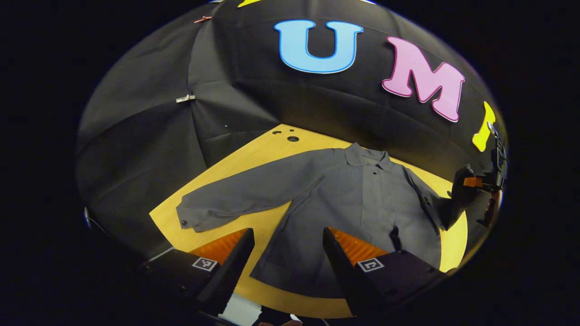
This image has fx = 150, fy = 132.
Input: Estimate, in the real 3D scene, the distance from the surface at column 211, row 114 to the spread garment at column 344, row 199.
(1) 37 cm
(2) 78 cm
Output: (2) 78 cm
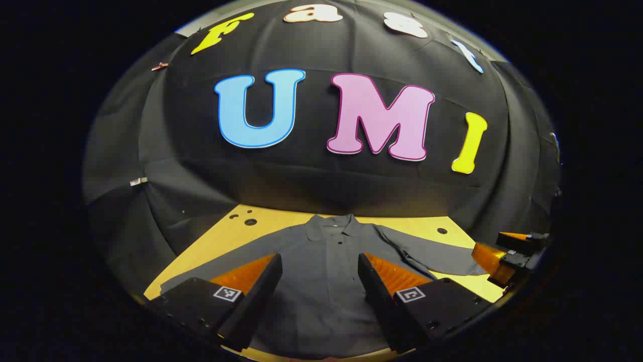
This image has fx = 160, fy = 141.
Input: Estimate, in the real 3D scene, the distance from the surface at column 419, row 119 to the grey shirt at column 321, row 281.
(1) 123 cm
(2) 63 cm
Output: (2) 63 cm
